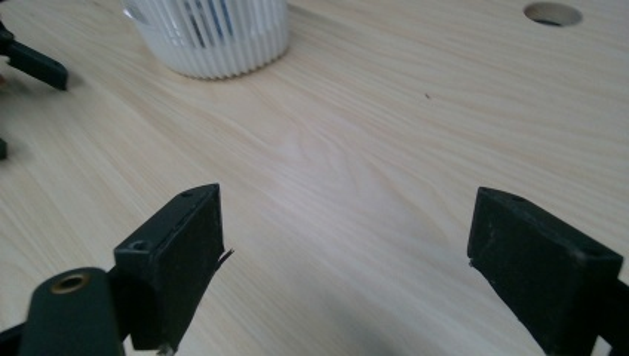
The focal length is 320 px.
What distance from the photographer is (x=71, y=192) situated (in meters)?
0.21

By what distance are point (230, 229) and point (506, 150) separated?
0.599 feet

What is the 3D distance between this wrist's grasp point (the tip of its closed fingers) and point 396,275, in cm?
7.7

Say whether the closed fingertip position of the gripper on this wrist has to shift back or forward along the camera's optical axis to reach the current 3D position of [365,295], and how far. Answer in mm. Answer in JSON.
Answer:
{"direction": "forward", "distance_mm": 49}

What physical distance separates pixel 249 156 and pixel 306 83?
0.09m

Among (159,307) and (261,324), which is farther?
(261,324)

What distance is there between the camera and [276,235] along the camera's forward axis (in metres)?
0.18

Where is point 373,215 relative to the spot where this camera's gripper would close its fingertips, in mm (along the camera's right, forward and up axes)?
(26, 76, -16)

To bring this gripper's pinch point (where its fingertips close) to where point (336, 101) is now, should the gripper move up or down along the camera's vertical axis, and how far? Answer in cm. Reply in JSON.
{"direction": "up", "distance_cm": 6.6}

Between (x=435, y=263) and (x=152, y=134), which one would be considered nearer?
(x=435, y=263)

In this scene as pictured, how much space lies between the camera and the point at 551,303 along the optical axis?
69 millimetres

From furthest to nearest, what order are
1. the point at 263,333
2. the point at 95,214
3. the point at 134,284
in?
1. the point at 95,214
2. the point at 263,333
3. the point at 134,284

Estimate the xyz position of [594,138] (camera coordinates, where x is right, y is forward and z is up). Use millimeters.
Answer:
(184, 210, 26)

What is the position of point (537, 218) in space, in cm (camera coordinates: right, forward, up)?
(5.2, 7.5, -1.0)

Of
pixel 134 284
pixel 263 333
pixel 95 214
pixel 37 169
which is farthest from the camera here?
pixel 37 169

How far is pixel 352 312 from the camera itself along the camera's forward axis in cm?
15.6

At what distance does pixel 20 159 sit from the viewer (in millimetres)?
238

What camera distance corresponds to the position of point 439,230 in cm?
17.9

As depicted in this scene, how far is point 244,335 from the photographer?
0.15m

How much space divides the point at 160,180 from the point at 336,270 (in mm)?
131

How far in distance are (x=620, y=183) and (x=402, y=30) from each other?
0.21 m

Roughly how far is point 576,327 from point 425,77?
0.747 feet

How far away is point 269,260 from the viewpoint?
0.18 metres

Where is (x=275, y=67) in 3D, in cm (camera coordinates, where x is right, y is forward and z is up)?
(-3.4, 28.3, 9.7)

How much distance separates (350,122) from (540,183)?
0.412 ft

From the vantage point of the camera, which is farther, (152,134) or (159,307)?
(152,134)

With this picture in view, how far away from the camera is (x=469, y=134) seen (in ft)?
0.72
